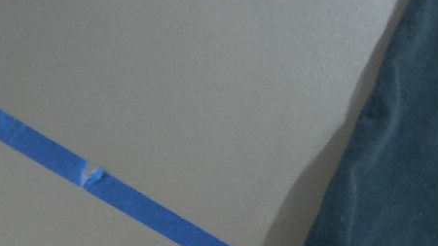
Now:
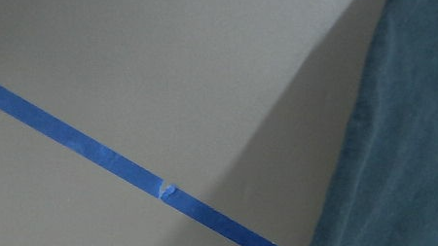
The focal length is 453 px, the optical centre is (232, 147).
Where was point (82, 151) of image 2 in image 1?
out of view
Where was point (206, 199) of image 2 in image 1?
[147, 190]
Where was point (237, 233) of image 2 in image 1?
[188, 237]
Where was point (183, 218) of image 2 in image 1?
[114, 212]
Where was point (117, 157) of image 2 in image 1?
[22, 128]
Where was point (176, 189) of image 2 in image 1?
[105, 174]
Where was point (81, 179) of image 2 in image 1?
out of view
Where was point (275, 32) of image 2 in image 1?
out of view
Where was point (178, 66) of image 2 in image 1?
[109, 8]
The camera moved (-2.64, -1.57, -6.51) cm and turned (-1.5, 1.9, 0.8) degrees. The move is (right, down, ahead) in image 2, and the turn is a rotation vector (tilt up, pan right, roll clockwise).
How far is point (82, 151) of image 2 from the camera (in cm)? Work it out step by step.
Match in image 1: out of view, so can't triangulate
Depth by eye ≈ 23.2 cm
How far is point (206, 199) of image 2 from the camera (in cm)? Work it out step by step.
Match in image 1: (147, 190)
Lens distortion: small
Corrected for the turn = (147, 190) rotated by (1.5, -1.9, -0.8) degrees = (132, 180)
Shift in x = 132 - 206 = -74 px
Pixels from centre = 132 - 232 = -100 px
Depth = (focal length · move right - pixels from centre · move ahead) / shift = (453 · (-2.64) - (-100) · (-6.51)) / (-74) = (-1195.92 - 651) / (-74) = -1846.92 / (-74) = 25.0 cm
